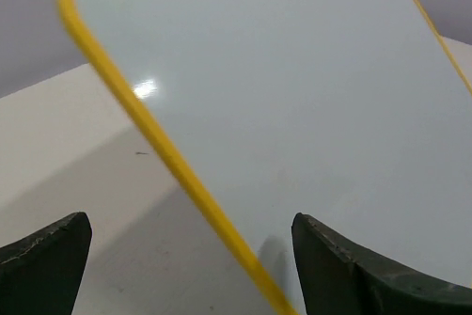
Based on this wrist cam shot, is the whiteboard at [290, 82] left of where the TCP is now?
no
What's the distance from my viewpoint to the whiteboard, in inches?
7.9 in
